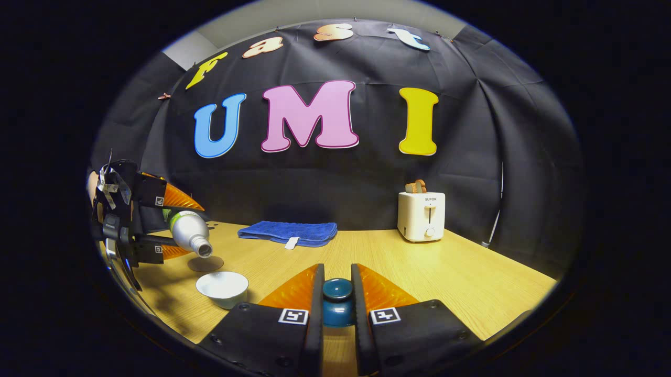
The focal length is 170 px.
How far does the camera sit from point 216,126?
572mm

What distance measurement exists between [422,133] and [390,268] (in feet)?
1.763

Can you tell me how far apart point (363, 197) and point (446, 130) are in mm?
463

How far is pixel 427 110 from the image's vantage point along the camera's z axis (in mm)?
501

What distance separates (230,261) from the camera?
0.336m

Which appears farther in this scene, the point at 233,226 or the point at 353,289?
the point at 233,226

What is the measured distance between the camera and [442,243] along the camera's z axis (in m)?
0.423

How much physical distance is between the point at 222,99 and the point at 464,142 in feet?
3.570

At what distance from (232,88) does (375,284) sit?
92.4 cm

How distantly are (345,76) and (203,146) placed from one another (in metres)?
0.730

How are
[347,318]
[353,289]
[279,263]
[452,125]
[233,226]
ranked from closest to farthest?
[347,318]
[353,289]
[279,263]
[452,125]
[233,226]

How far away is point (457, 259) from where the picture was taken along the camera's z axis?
0.972ft

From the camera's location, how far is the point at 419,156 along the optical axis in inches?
22.97

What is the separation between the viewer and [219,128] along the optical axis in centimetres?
57.5

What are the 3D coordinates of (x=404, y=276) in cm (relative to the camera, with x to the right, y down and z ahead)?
(13.7, 19.0, 28.0)

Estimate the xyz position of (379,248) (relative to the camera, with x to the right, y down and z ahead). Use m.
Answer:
(0.128, 0.188, 0.464)

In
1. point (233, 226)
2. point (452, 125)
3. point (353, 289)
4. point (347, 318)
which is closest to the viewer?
point (347, 318)

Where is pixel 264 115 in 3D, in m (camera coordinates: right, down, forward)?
(-0.290, -0.358, 0.573)

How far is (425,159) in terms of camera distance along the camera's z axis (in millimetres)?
584

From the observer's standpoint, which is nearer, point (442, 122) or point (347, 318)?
point (347, 318)

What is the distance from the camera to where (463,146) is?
0.510m

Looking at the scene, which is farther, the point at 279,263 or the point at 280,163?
the point at 280,163

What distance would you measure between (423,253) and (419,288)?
175mm
